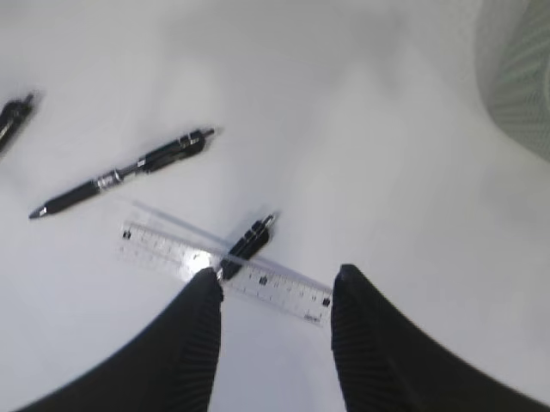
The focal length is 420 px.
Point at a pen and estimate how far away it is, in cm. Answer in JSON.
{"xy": [190, 145], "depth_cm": 29.6}
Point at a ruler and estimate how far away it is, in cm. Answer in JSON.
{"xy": [157, 251], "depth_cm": 29.5}
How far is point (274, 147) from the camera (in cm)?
30.4
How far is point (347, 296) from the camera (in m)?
0.10
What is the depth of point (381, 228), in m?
0.30
